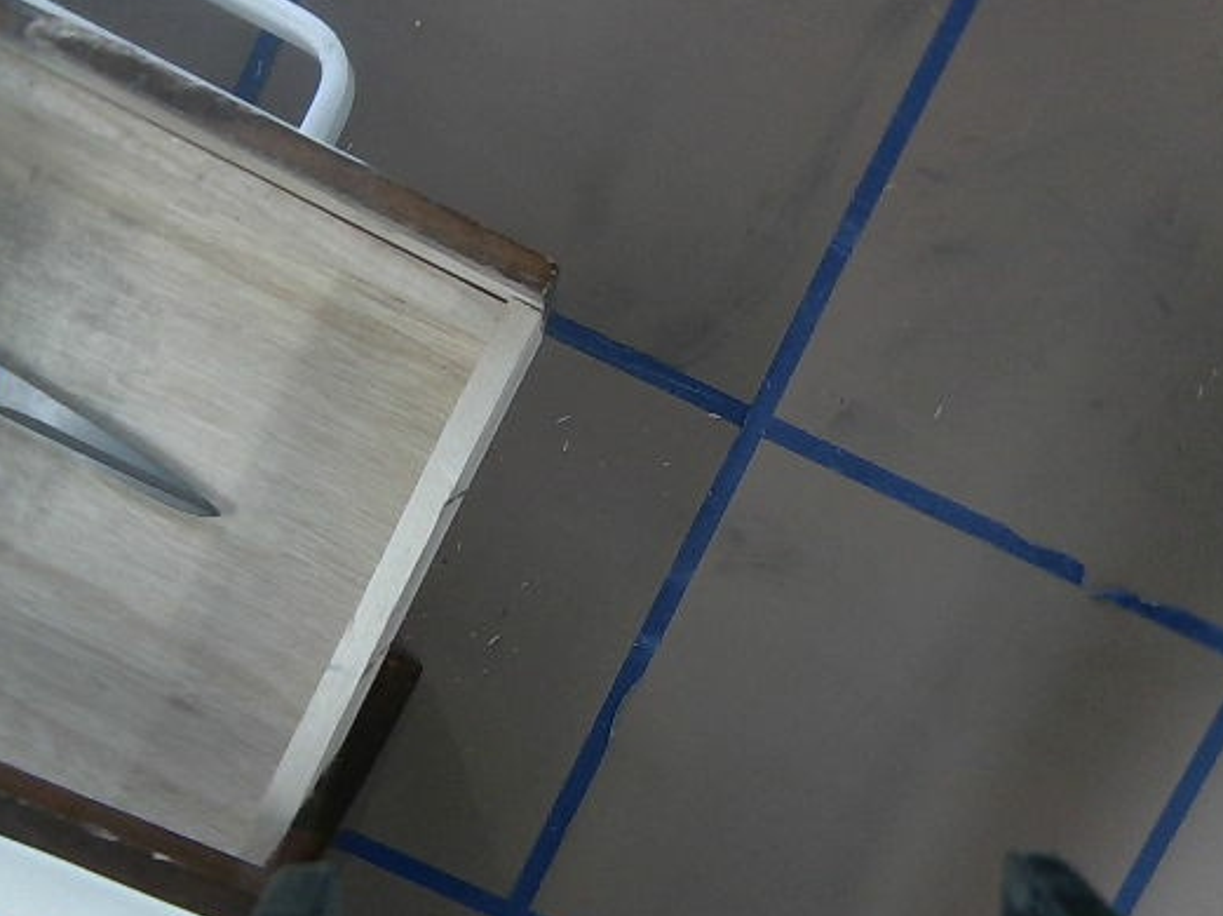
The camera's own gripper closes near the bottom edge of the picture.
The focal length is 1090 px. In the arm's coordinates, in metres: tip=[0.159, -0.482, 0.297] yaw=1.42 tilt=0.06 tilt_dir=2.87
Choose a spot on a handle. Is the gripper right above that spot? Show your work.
Handle: pixel (240, 1)
Where the gripper would land: (613, 597)
Gap right in the picture: about -0.100 m
Gap up in the picture: about 0.186 m
Picture right, in the arm's axes = (cos(yaw), sin(yaw)) = (cos(1.42), sin(1.42)) = (0.150, 0.989)
Picture up, in the arm's axes = (-sin(yaw), cos(yaw)) = (-0.989, 0.150)
Move = gap right * picture right + gap up * picture up = -0.100 * (0.150, 0.989) + 0.186 * (-0.989, 0.150) = (-0.199, -0.071) m
New position = tip + move = (0.159, -0.482) + (-0.199, -0.071) = (-0.040, -0.553) m
Distance to move = sqrt((-0.199)^2 + (-0.071)^2) = 0.211 m
Lined up (within 0.02 m)? 0.211 >= 0.02, so no
